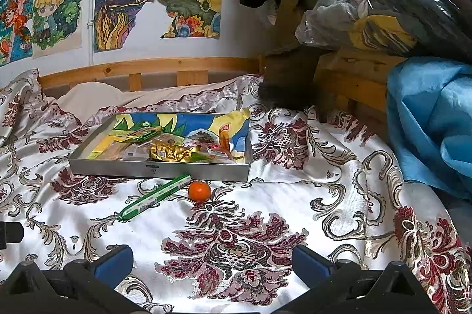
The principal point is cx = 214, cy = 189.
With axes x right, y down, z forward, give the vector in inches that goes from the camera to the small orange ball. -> [-0.7, 0.2, 14.0]
